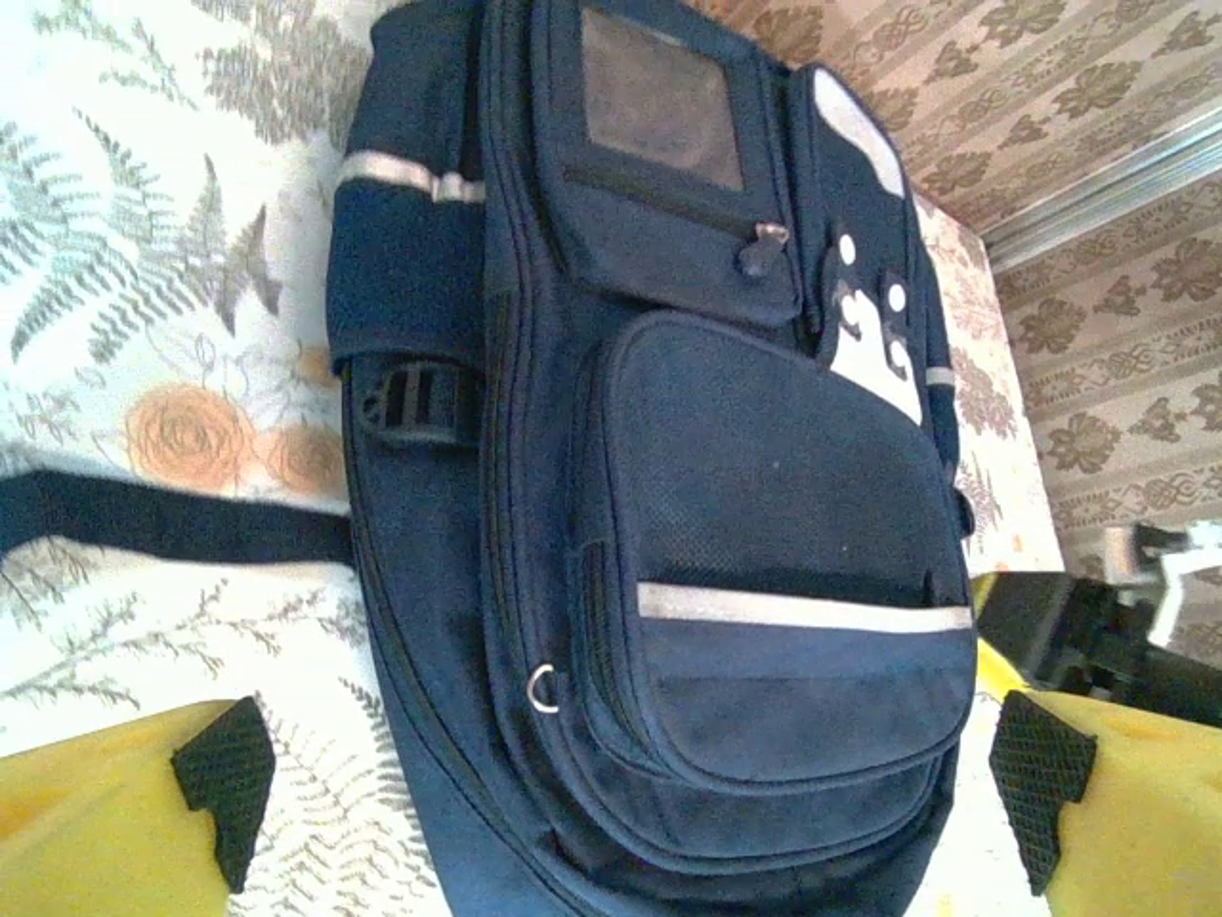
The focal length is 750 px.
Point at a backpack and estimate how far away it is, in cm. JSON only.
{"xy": [745, 516], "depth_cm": 26.3}
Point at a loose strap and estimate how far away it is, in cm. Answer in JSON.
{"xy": [172, 516], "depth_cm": 25.3}
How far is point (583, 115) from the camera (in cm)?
29.3
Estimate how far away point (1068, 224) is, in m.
0.823
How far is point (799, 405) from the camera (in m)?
0.297
